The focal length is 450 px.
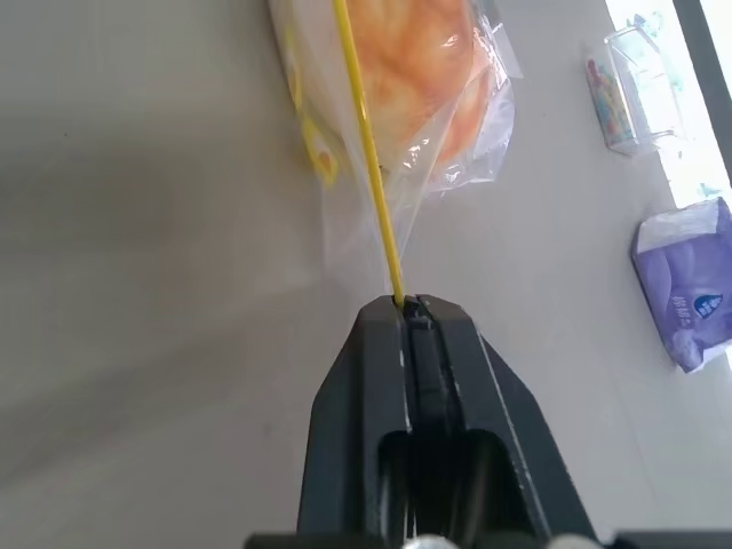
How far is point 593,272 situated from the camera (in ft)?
0.984

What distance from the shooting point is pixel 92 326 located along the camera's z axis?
0.087 meters

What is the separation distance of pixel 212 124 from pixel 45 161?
0.041 m

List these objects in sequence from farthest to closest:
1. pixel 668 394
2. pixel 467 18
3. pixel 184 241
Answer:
pixel 668 394 > pixel 467 18 > pixel 184 241

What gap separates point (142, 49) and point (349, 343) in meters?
0.089

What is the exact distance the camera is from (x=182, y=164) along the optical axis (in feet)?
0.357

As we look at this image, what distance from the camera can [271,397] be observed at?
110 mm

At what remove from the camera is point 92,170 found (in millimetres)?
94

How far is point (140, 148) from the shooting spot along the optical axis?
0.102m

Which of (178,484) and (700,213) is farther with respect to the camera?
(700,213)

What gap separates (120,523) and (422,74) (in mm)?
129

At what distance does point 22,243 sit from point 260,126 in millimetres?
68

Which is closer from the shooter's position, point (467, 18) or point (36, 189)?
point (36, 189)

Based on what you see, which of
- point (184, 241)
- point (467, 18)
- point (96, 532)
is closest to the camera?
point (96, 532)

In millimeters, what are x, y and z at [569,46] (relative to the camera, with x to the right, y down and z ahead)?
(182, -197, 389)

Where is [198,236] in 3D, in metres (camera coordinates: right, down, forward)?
(-0.038, -0.009, 0.107)

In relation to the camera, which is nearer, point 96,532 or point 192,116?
point 96,532

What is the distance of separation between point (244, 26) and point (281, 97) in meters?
0.023

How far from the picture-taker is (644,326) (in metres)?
0.356

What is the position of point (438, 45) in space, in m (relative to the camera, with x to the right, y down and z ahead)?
(0.022, -0.065, 0.128)

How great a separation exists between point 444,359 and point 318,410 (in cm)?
2.1

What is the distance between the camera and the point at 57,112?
0.301 feet

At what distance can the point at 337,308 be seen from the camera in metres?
0.133
